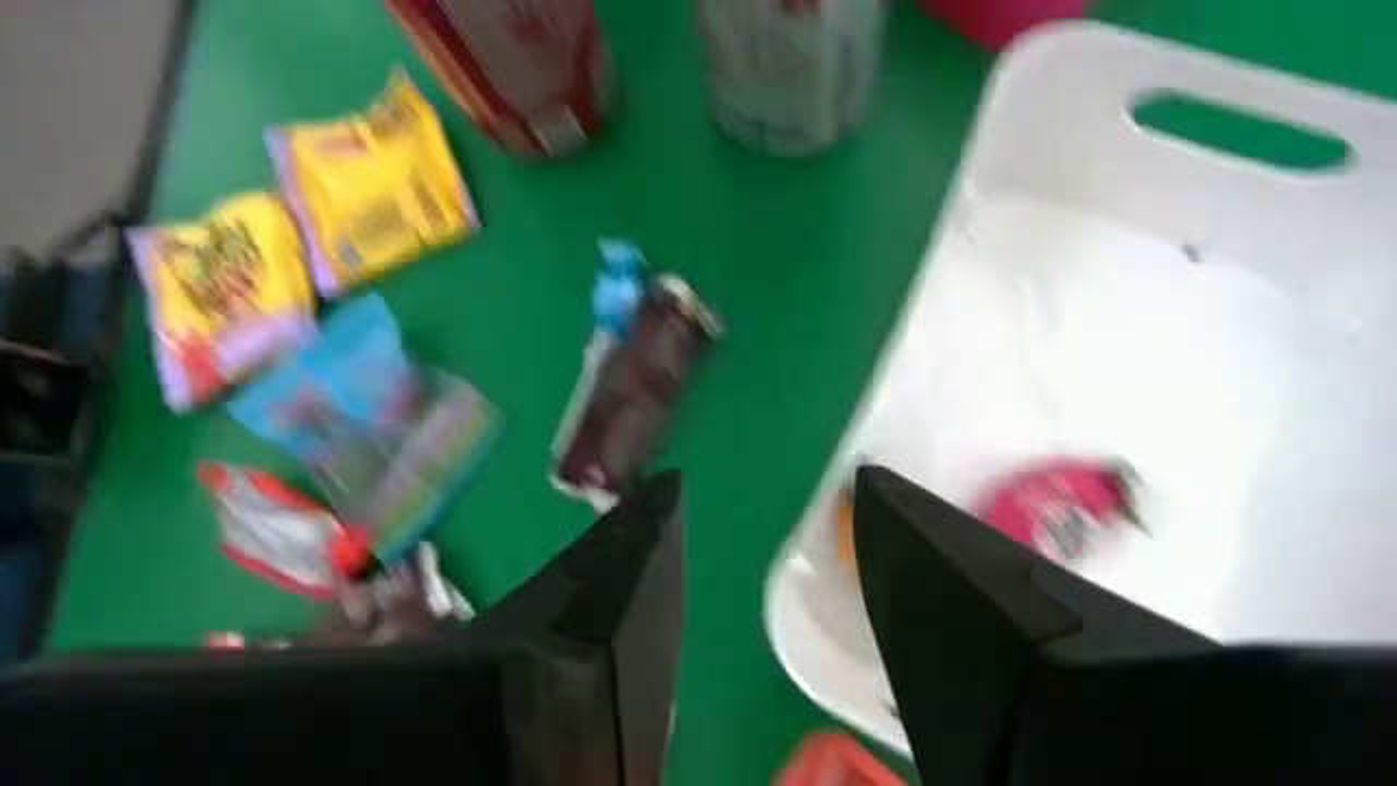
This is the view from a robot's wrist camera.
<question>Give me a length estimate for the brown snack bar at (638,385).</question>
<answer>8.7 cm</answer>
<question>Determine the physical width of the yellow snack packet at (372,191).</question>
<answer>7.1 cm</answer>
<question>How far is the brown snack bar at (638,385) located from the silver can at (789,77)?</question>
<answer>11.7 cm</answer>
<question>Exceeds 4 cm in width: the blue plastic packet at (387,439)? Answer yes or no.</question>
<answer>Yes</answer>
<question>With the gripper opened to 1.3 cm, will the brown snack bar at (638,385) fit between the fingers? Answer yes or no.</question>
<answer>No</answer>
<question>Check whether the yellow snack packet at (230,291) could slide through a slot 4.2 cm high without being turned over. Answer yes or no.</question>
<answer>Yes</answer>
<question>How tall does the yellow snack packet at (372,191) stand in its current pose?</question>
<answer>1.6 cm</answer>
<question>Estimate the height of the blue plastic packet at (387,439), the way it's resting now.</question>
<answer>2.2 cm</answer>
